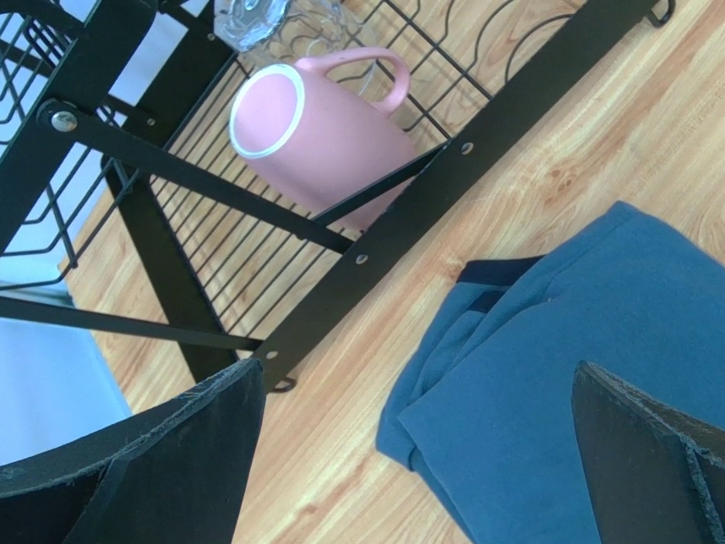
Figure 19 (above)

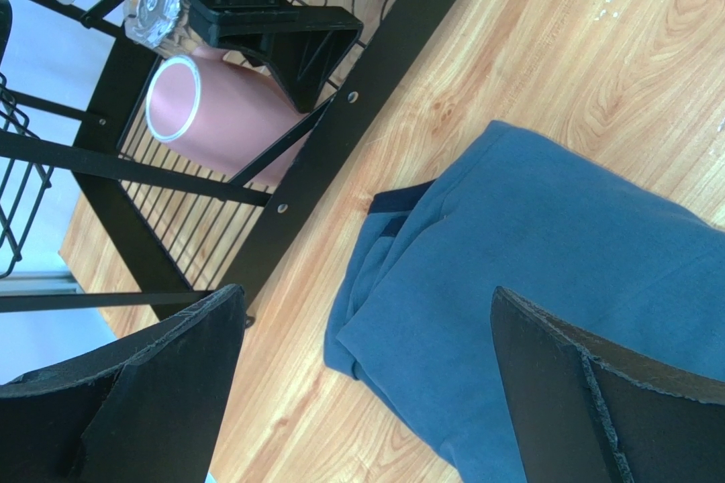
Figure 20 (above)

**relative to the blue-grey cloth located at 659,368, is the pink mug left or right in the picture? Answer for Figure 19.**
left

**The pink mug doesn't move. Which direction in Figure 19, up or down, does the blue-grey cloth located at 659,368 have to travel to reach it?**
up

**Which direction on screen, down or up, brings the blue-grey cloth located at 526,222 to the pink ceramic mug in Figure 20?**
up

